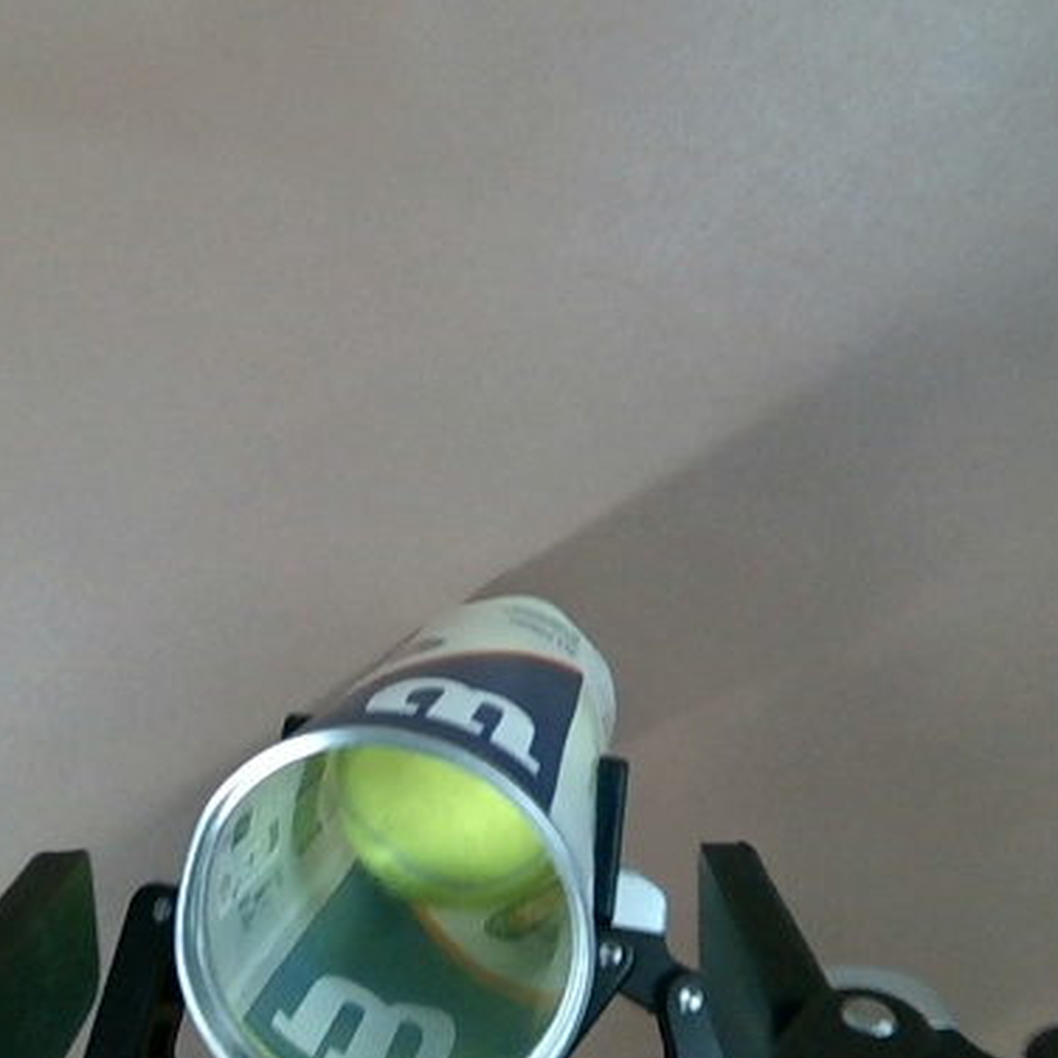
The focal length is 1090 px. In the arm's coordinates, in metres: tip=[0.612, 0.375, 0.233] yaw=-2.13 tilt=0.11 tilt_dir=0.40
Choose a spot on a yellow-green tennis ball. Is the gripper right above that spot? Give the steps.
Yellow-green tennis ball: pixel (443, 814)
Where the gripper would land: (429, 786)
Error right in the picture: about 0.002 m
Error up in the picture: about -0.006 m
Picture right, in the arm's axes = (cos(yaw), sin(yaw)) = (cos(-2.13), sin(-2.13)) = (-0.531, -0.848)
Picture up, in the arm's axes = (-sin(yaw), cos(yaw)) = (0.848, -0.531)
Move = error right * picture right + error up * picture up = 0.002 * (-0.531, -0.848) + (-0.006) * (0.848, -0.531) = (-0.006, 0.001) m
New position = tip + move = (0.612, 0.375) + (-0.006, 0.001) = (0.606, 0.376) m
Distance to move = sqrt((-0.006)^2 + 0.001^2) = 0.006 m
Lined up (within 0.02 m)? 0.006 < 0.02, so yes
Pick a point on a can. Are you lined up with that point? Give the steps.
Can: pixel (389, 935)
Where the gripper would land: (429, 786)
Error right in the picture: about -0.007 m
Error up in the picture: about -0.026 m
Picture right, in the arm's axes = (cos(yaw), sin(yaw)) = (cos(-2.13), sin(-2.13)) = (-0.531, -0.848)
Picture up, in the arm's axes = (-sin(yaw), cos(yaw)) = (0.848, -0.531)
Move = error right * picture right + error up * picture up = -0.007 * (-0.531, -0.848) + (-0.026) * (0.848, -0.531) = (-0.018, 0.020) m
New position = tip + move = (0.612, 0.375) + (-0.018, 0.020) = (0.594, 0.395) m
Distance to move = sqrt((-0.018)^2 + 0.020^2) = 0.027 m
Lined up (within 0.02 m)? 0.027 >= 0.02, so no
